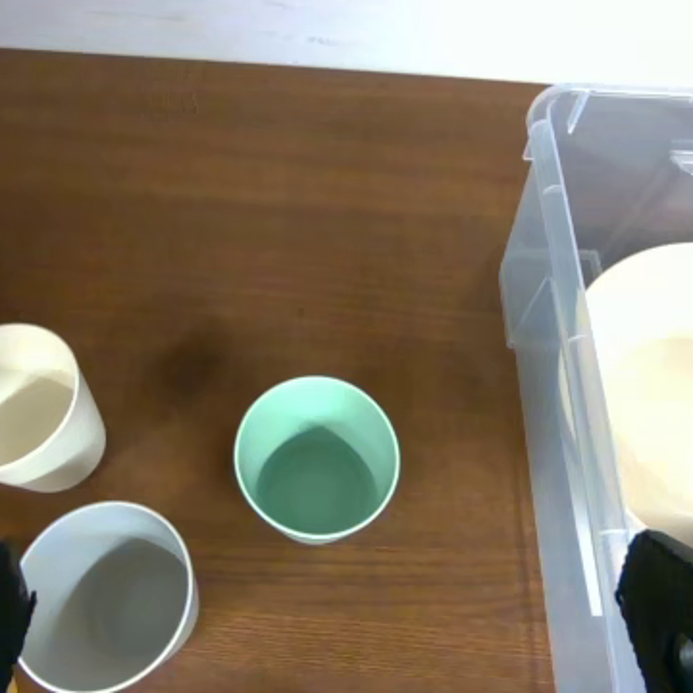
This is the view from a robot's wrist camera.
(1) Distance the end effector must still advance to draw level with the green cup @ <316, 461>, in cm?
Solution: About 22.7 centimeters
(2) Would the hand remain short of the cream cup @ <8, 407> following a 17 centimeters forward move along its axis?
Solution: Yes
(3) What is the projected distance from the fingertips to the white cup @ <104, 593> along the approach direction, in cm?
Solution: About 17.3 centimeters
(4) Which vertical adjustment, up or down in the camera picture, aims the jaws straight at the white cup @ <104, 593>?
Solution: Down
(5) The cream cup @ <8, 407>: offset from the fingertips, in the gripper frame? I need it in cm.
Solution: Left by 17.6 centimeters, down by 10.7 centimeters and forward by 22.1 centimeters
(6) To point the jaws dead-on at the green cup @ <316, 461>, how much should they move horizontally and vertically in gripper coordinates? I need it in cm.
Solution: Left by 0.7 centimeters and down by 14.6 centimeters
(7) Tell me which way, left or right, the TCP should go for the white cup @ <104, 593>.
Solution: Left
